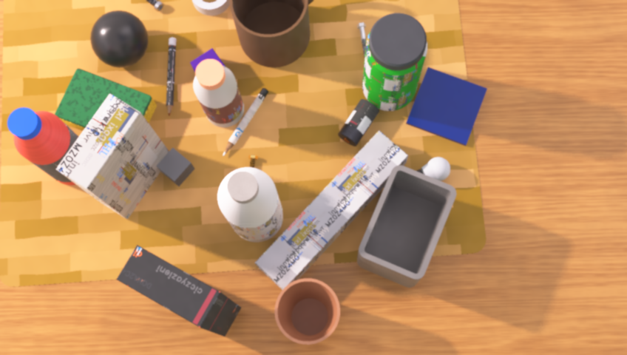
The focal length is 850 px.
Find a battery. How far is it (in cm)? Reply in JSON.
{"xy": [358, 122], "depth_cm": 97.2}
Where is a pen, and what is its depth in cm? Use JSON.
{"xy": [246, 119], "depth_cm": 99.4}
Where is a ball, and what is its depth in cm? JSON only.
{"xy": [119, 38], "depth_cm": 96.3}
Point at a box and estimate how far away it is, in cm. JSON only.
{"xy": [331, 211], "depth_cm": 93.8}
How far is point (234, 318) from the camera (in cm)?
93.9
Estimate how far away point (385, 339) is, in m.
0.941
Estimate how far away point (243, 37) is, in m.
0.959
